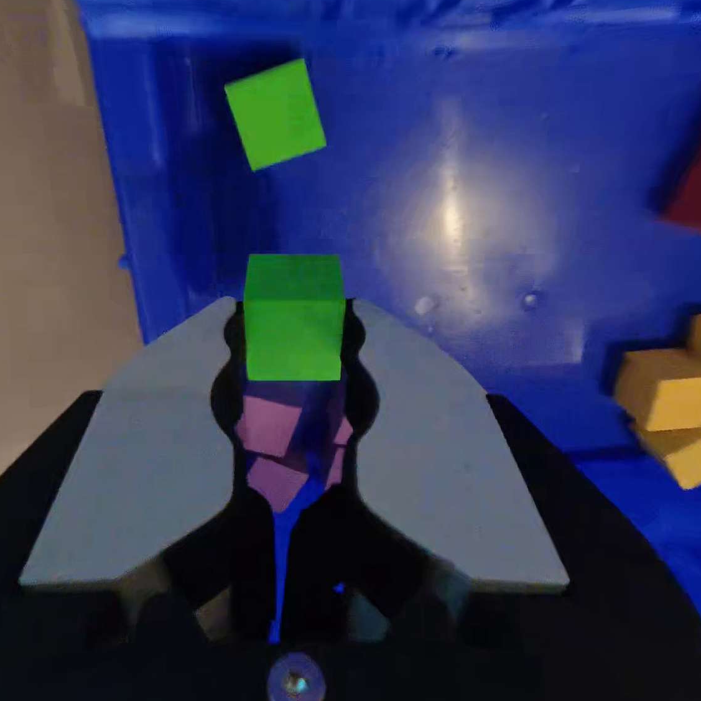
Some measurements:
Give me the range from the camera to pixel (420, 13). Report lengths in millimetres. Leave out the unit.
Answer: 114
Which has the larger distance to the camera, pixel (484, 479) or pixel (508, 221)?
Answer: pixel (508, 221)
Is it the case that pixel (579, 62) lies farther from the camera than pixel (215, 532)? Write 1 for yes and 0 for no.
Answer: 1
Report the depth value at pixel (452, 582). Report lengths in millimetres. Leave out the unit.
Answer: 66
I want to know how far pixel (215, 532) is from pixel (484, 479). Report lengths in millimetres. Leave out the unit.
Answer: 41
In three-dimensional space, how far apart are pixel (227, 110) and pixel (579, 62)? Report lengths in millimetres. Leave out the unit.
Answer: 122
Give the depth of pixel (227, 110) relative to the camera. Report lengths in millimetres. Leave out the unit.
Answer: 166
